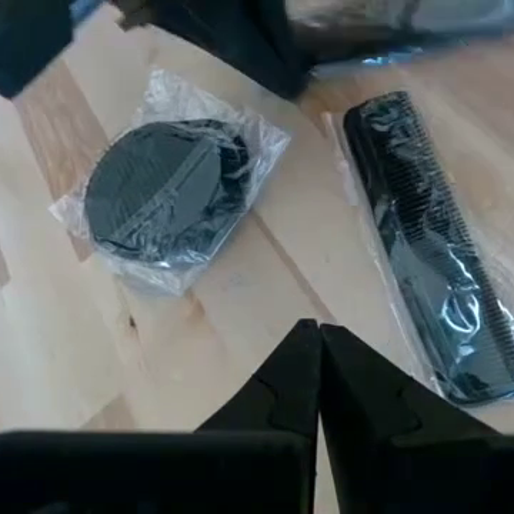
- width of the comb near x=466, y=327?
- 2.9 cm.
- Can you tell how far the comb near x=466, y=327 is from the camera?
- 15.7 cm.
